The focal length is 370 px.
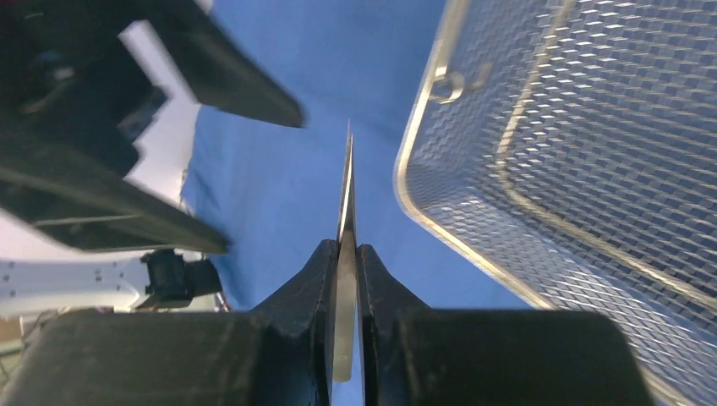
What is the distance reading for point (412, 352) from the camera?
35 mm

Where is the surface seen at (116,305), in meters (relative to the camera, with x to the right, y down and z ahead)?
(-0.328, 0.135, 0.499)

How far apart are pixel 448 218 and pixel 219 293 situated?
0.517 metres

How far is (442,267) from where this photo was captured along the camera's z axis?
0.280 meters

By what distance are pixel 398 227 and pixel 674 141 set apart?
0.188 metres

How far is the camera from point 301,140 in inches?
16.86

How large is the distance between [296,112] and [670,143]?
0.592 feet

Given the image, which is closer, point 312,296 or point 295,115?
point 312,296

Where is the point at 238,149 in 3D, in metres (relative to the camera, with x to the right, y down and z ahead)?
(-0.183, -0.092, 0.577)

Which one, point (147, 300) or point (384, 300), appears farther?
point (147, 300)

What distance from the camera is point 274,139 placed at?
47.9 centimetres

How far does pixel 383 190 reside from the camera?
32.5 centimetres

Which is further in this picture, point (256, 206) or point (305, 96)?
point (256, 206)

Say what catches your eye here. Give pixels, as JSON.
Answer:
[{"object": "tweezers", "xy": [345, 211]}]

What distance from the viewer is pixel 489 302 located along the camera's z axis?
0.251 meters

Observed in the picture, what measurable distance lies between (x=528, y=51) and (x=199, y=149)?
651 mm

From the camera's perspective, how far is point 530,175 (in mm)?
223

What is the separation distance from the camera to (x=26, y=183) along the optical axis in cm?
13.8
